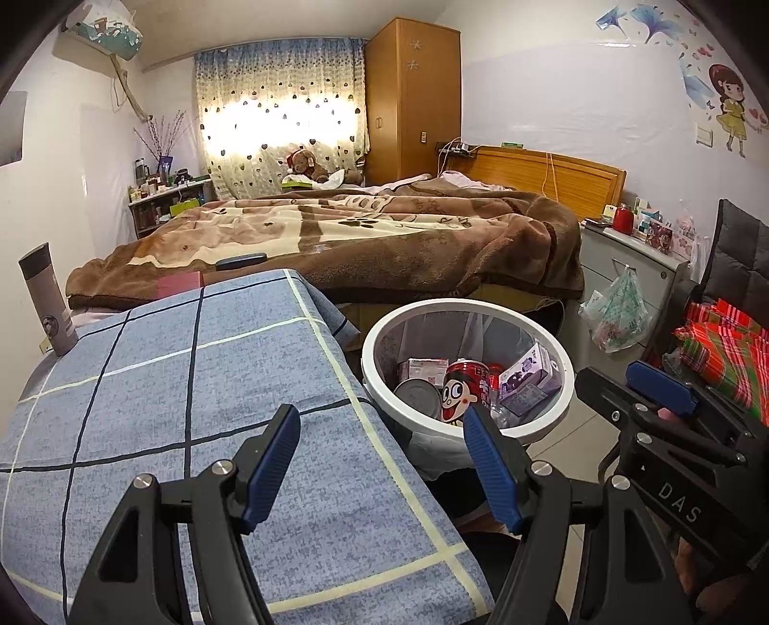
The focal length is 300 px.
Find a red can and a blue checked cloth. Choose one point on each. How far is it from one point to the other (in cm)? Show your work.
Red can: at (465, 382), depth ≈ 27.4 cm
Blue checked cloth: at (161, 389), depth ≈ 25.8 cm
Gap across the image ≈ 32.5 cm
Depth gap = 27.4 − 25.8 = 1.6 cm
Total distance = √(gap across the image² + depth gap²) = √(32.5² + 1.6²) = 32.5 cm
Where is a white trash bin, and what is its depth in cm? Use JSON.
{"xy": [431, 328], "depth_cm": 41.0}
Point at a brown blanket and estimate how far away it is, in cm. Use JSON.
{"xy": [431, 239], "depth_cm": 78.2}
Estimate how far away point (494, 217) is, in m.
1.02
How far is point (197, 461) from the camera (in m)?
0.19
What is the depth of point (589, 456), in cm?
66.4
